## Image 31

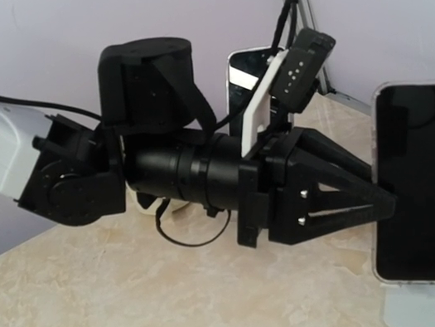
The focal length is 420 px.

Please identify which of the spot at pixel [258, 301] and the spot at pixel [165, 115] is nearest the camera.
spot at pixel [165, 115]
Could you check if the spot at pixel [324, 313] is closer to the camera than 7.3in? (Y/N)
N.
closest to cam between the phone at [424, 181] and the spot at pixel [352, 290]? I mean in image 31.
phone at [424, 181]
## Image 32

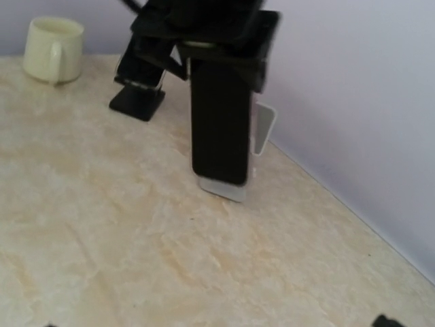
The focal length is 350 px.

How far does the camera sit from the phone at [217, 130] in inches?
13.7
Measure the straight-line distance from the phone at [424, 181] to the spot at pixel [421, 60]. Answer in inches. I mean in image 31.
11.0
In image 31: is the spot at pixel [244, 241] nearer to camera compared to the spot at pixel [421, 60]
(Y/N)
Y.
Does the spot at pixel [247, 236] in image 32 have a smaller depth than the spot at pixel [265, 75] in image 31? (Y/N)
N.
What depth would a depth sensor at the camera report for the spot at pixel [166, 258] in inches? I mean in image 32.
13.7
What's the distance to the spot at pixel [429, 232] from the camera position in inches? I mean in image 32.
19.1
